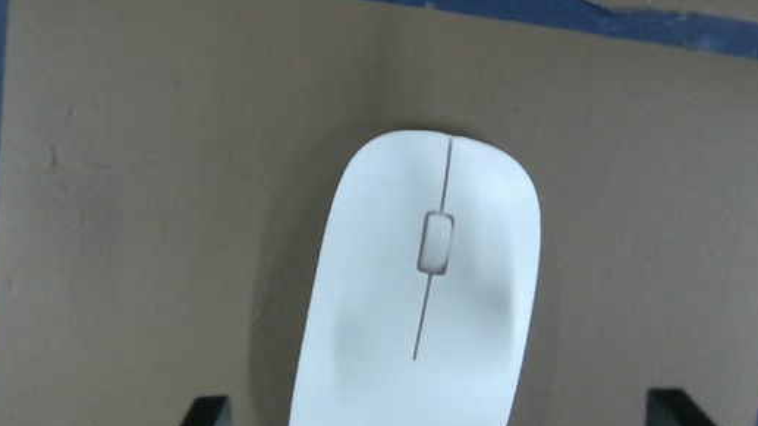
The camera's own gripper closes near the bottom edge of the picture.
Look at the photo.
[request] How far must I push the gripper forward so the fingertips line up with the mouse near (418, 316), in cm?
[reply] 1.5cm
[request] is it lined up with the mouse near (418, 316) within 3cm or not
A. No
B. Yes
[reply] B
